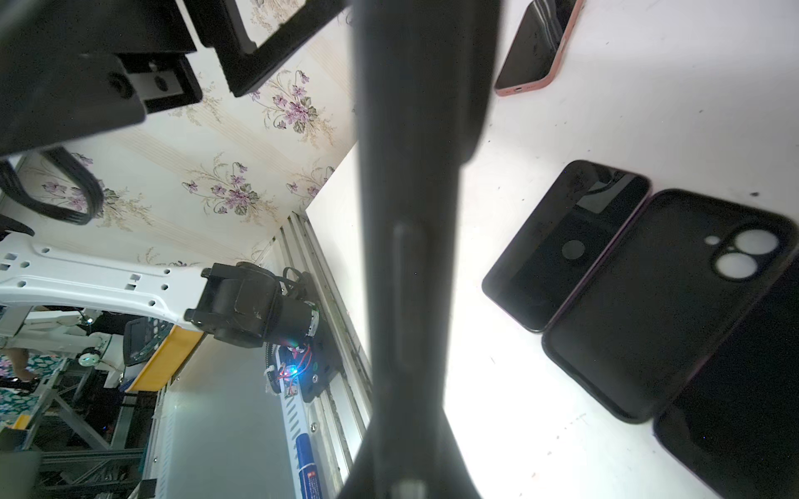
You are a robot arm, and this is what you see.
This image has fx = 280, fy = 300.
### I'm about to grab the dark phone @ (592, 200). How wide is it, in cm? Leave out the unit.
6.8

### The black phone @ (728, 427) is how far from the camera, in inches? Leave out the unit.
6.0

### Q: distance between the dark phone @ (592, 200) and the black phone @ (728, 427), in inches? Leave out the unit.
6.2

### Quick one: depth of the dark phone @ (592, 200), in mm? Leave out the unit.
242

